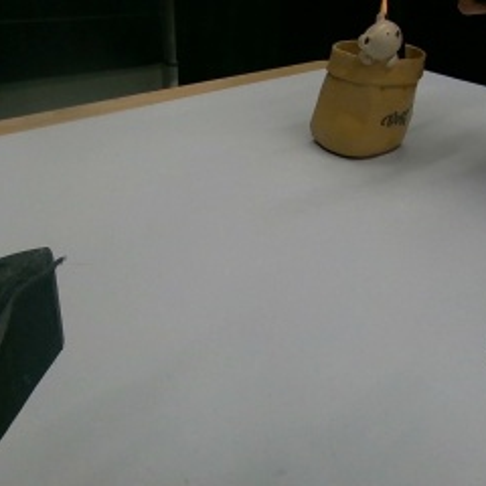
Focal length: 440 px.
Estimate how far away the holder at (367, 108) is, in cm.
35.8
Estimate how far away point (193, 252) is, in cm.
25.0
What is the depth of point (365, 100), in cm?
33.2
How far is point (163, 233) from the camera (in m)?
0.26
